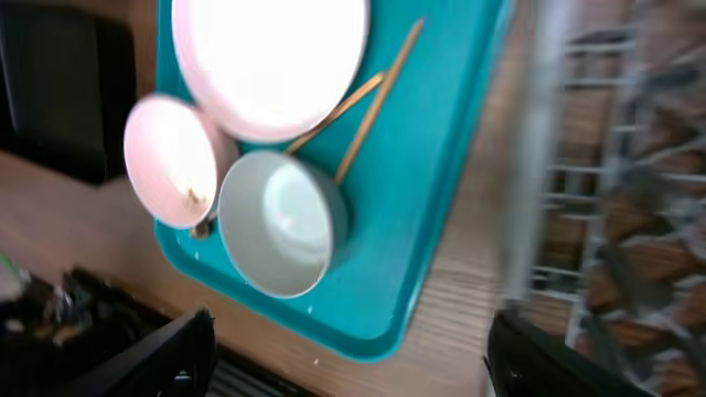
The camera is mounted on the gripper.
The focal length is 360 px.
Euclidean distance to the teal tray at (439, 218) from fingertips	7.4 inches
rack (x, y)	(629, 199)
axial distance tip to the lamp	No lamp visible
